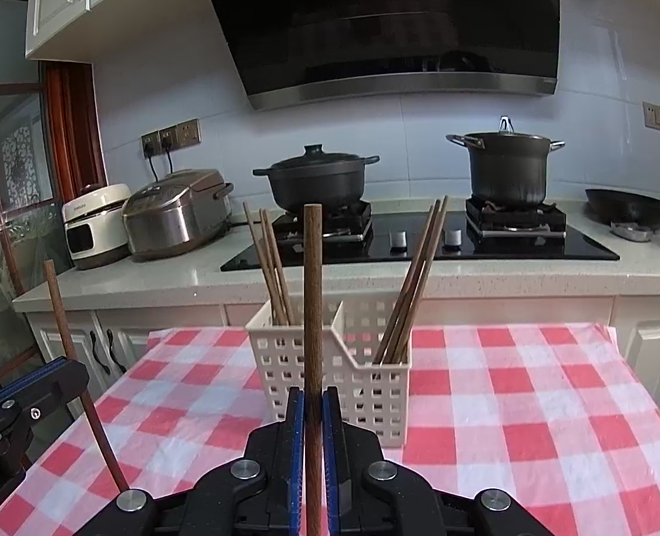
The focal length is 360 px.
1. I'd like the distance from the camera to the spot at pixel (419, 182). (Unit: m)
Around 1.081 metres.
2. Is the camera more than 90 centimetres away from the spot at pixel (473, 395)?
No.
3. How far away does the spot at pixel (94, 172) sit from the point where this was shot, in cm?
Around 121.6 centimetres.
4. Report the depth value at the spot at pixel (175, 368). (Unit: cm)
Around 54.2 centimetres.
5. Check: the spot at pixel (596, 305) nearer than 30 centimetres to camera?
No.
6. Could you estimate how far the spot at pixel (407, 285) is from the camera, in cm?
Around 35.7 centimetres.
